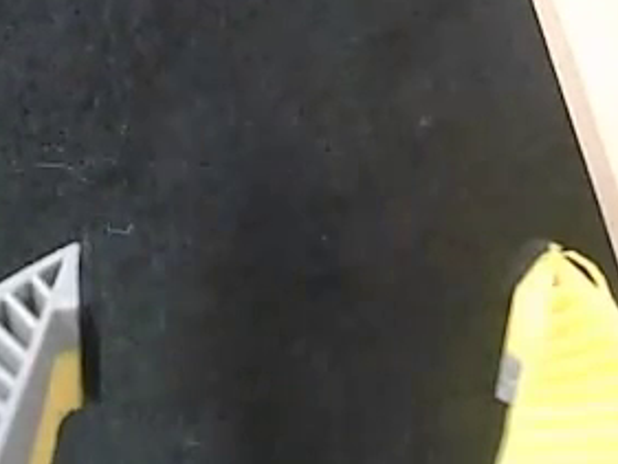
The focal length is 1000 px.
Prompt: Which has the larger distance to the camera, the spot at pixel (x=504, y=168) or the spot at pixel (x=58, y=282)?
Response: The spot at pixel (x=504, y=168).

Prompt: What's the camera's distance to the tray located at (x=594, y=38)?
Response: Roughly 17 cm.

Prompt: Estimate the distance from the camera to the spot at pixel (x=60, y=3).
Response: Roughly 17 cm.

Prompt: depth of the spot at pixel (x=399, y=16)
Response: Roughly 17 cm.

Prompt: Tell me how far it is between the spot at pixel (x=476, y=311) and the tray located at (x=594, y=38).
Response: Roughly 5 cm.

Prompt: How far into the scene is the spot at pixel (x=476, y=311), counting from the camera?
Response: Roughly 16 cm.

